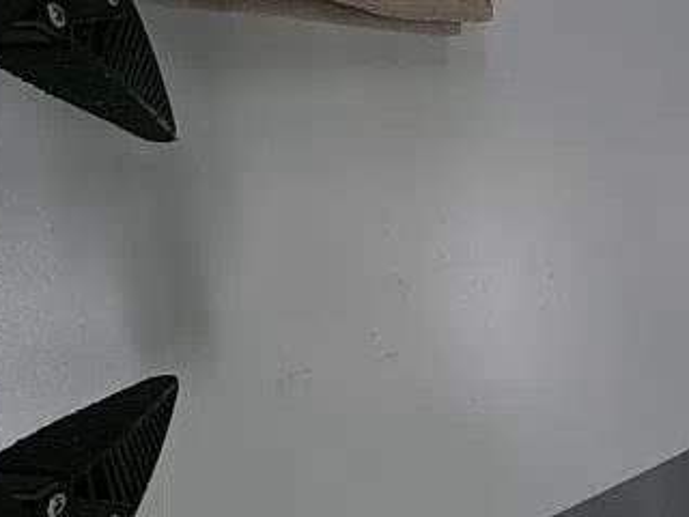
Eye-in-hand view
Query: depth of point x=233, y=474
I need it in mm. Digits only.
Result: 217
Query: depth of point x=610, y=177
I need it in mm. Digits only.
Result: 279
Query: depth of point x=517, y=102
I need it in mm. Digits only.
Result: 249
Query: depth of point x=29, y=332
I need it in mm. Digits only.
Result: 182
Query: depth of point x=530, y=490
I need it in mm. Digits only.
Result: 285
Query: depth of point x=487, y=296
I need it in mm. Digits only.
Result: 256
